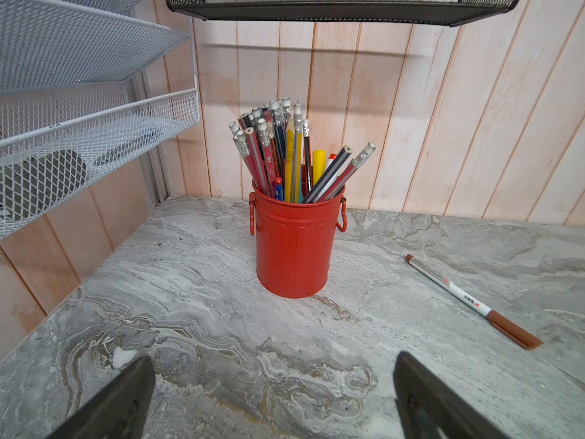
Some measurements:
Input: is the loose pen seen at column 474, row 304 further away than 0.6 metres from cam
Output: No
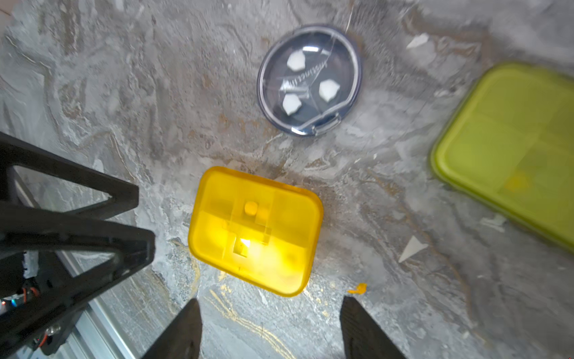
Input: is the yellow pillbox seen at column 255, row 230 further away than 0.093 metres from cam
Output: Yes
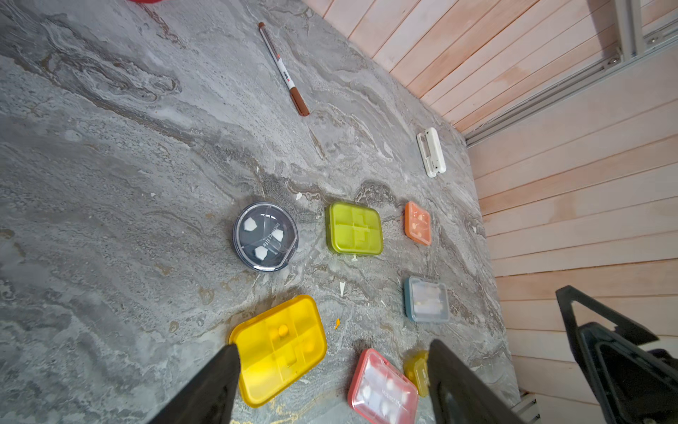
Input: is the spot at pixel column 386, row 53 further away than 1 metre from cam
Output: No
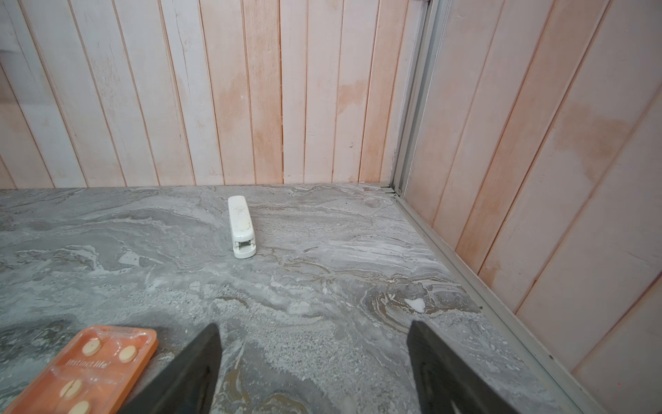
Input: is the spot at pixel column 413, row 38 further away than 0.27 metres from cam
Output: Yes
